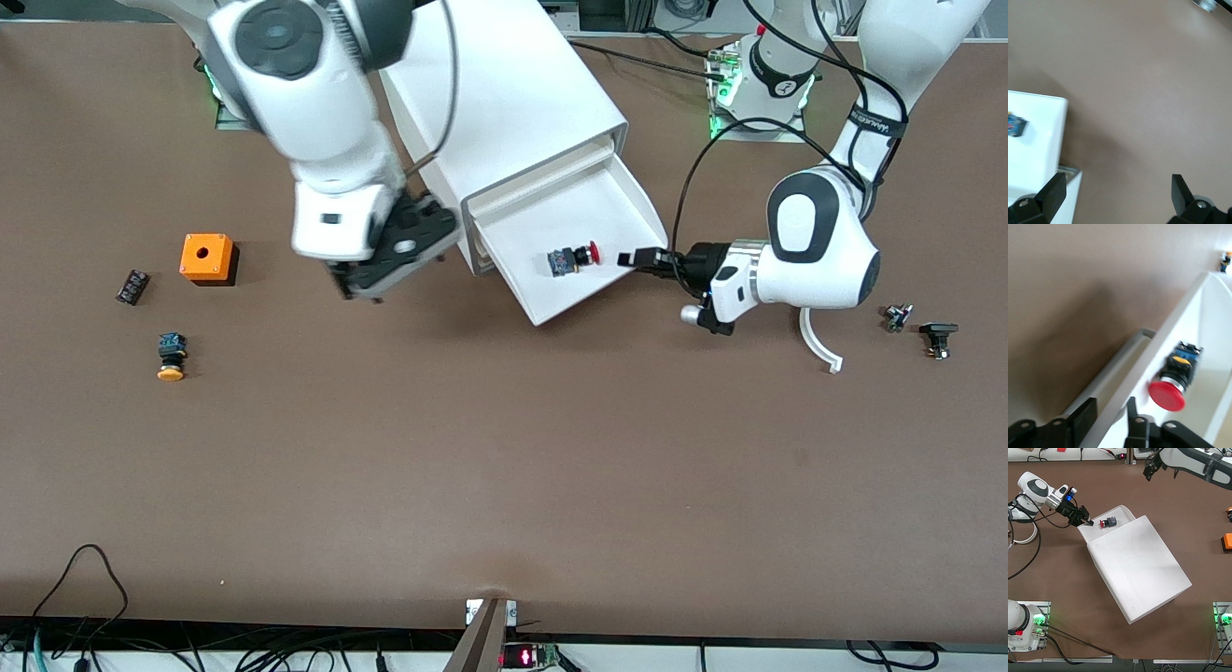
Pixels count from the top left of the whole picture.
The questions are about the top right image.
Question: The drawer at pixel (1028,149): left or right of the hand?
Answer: left

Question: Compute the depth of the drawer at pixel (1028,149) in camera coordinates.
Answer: around 35.9 cm

